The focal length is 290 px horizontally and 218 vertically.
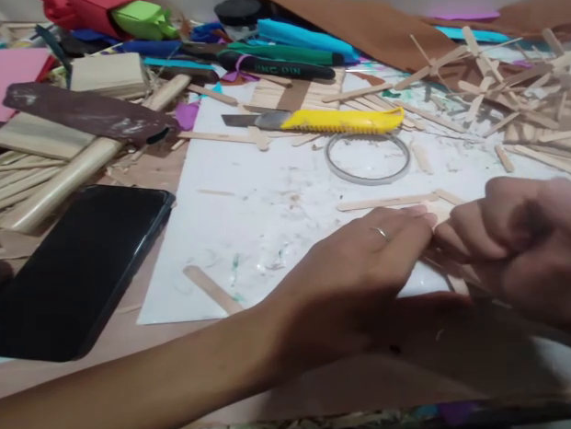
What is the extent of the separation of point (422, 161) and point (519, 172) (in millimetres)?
98

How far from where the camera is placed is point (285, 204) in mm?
274

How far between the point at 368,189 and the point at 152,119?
22.2 cm

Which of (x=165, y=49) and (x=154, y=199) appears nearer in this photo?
(x=154, y=199)

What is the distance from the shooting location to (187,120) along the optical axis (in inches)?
13.40

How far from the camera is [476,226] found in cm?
12.4

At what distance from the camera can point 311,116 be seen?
0.284m

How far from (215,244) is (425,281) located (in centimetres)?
17.3

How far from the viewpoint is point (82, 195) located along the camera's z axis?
1.029 feet

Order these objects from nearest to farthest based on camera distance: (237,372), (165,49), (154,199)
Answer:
(237,372), (154,199), (165,49)

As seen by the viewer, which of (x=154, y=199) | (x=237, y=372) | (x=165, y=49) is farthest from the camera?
(x=165, y=49)

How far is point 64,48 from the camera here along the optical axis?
0.424 m

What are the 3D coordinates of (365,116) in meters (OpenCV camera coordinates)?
(0.075, -0.125, 0.264)

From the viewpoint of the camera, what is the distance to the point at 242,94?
339mm

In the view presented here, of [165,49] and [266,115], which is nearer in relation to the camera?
[266,115]

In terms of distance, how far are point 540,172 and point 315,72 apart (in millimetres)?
272

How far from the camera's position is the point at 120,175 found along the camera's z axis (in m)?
0.331

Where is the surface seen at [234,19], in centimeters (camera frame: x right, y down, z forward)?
(-5.7, -30.0, 34.9)

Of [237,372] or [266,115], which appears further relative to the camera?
[266,115]

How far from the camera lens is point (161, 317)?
0.814 feet

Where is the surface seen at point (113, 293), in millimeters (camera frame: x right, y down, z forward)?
(-115, 73, 266)

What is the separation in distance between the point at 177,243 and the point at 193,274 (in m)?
0.038

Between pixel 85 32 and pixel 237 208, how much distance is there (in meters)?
0.399
